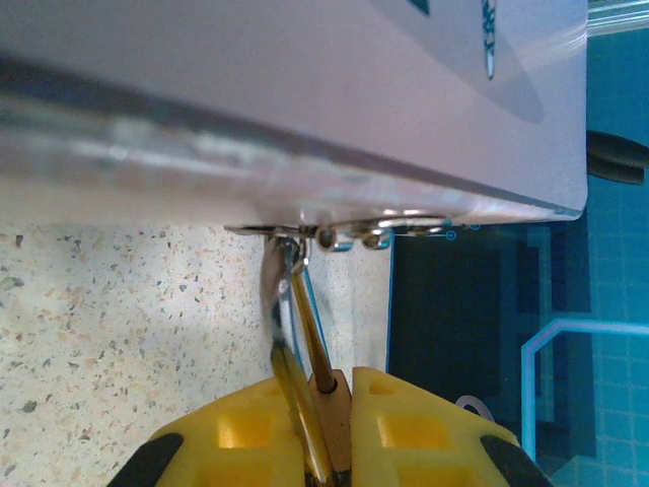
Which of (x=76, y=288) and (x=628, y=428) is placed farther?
(x=628, y=428)

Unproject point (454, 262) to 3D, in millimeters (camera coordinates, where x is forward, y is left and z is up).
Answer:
(669, -221, -33)

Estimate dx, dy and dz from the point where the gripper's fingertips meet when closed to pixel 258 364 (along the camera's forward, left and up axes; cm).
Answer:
(14.5, 4.1, -3.9)

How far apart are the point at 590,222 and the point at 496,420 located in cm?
34.0

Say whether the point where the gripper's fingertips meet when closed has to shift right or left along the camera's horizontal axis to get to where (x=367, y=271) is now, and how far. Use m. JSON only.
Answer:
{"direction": "right", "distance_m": 0.052}

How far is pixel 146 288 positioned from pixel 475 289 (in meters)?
0.59

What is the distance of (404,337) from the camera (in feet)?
2.22

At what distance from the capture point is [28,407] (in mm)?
113

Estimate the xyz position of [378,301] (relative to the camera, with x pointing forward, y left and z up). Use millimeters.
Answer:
(553, -76, -82)

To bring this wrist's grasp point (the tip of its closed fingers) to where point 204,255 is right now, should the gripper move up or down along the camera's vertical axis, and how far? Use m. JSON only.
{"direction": "up", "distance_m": 0.028}

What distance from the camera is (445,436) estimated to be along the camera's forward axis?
68 mm

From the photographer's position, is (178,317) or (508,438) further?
(178,317)

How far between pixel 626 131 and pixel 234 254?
0.69 m

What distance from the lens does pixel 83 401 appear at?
0.13m

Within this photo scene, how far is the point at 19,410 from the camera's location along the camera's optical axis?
11.1 cm

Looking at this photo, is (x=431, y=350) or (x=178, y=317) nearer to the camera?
(x=178, y=317)

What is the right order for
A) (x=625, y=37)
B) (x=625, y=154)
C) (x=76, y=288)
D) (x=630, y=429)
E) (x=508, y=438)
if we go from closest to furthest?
(x=508, y=438) → (x=76, y=288) → (x=625, y=154) → (x=630, y=429) → (x=625, y=37)

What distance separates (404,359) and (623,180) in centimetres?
40.6

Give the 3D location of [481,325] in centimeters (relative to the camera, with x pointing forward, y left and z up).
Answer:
(63.7, -25.4, -13.3)

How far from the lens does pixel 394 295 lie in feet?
2.28

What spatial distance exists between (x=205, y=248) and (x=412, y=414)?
143 mm

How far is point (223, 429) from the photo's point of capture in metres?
0.07

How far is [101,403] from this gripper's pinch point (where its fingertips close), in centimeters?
9.2

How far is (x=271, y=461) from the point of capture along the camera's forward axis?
0.06 meters

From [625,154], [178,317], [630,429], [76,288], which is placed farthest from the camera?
[630,429]

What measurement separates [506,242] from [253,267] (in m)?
0.54

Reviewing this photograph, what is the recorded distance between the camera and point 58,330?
121 mm
